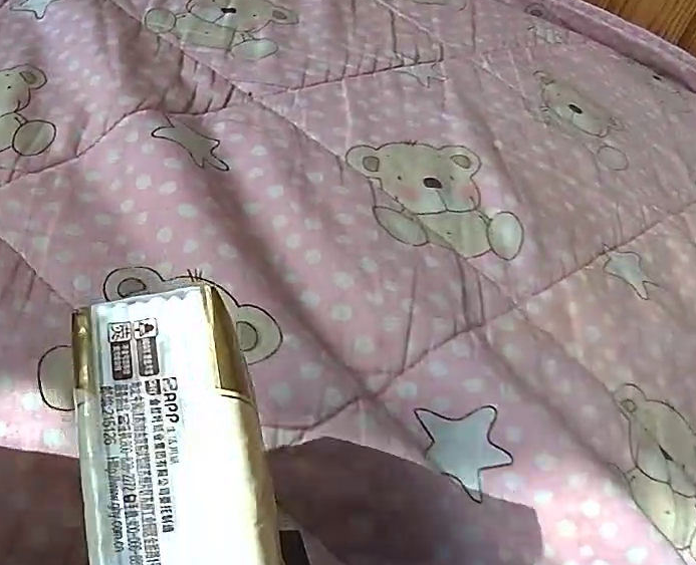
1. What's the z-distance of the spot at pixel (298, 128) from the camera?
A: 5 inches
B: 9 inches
B
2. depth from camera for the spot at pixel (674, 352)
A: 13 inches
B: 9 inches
B
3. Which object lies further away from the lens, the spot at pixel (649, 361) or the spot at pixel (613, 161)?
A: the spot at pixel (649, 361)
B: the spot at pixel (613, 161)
B
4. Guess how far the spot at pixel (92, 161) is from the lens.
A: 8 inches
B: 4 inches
A
